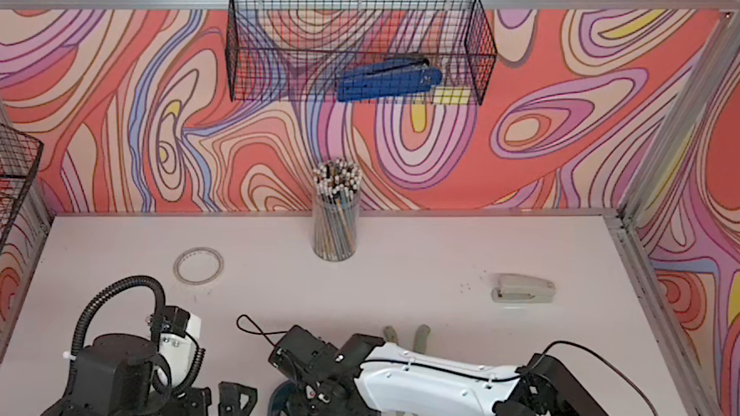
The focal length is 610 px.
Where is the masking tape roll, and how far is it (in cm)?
(222, 265), 114.7 cm
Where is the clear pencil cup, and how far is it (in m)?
(336, 185), 1.023 m
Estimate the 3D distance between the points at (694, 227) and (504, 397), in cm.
75.2
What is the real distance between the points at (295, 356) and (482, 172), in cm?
65.0
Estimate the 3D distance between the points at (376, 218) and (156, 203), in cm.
44.8
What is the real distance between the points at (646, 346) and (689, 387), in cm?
8.9
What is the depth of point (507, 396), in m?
0.55
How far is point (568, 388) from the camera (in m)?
0.55
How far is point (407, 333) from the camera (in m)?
1.05
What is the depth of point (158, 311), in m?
0.60
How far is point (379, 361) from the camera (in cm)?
66.6
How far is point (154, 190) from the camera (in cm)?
122.0
